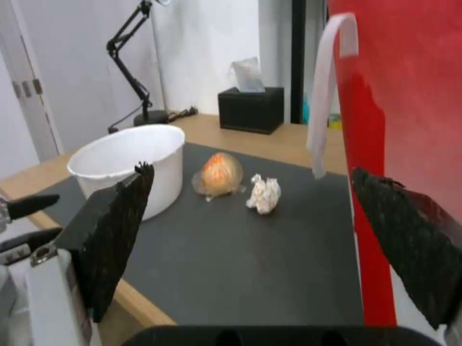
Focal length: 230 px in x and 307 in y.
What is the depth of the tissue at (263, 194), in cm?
43.4
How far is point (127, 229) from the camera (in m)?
0.094
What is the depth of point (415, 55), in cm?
13.4
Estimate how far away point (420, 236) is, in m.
0.079
